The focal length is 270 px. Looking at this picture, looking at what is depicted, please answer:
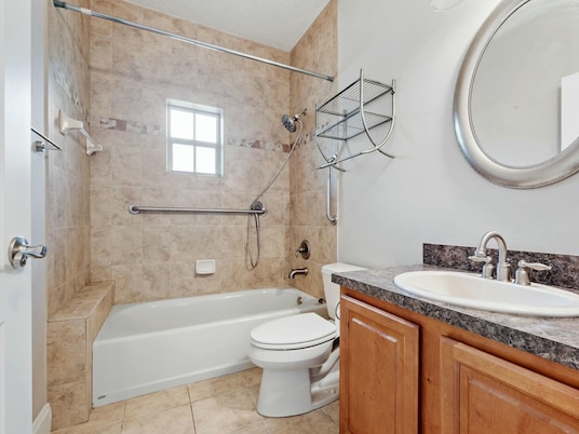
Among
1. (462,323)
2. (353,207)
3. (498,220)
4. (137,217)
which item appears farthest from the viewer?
(137,217)

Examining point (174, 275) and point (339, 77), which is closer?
point (339, 77)

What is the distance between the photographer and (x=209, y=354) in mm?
1792

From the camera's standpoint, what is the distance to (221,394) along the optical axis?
161cm

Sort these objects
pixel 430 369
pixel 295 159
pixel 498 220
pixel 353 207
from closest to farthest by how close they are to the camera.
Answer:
1. pixel 430 369
2. pixel 498 220
3. pixel 353 207
4. pixel 295 159

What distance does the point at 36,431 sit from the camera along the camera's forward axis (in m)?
1.22

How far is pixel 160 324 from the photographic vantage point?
2195mm

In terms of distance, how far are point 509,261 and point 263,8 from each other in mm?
2485

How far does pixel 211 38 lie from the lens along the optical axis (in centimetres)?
249

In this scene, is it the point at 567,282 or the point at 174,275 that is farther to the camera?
the point at 174,275

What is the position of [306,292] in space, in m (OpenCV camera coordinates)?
(0.16, 0.70, 2.45)

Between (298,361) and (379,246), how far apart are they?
31.6 inches

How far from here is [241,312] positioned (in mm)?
2479

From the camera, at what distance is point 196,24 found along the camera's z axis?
2.44m

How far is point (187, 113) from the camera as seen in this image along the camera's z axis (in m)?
2.55

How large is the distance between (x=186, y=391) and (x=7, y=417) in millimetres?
1185

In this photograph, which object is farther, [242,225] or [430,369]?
[242,225]

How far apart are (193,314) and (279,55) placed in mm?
2665

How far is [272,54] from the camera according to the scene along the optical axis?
2753 mm

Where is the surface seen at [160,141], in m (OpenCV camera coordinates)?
(-1.11, -0.65, 2.36)

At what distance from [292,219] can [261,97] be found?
1.28 metres

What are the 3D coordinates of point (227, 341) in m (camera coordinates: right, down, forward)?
(-0.42, 0.85, 1.84)

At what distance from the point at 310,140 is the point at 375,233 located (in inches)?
45.2
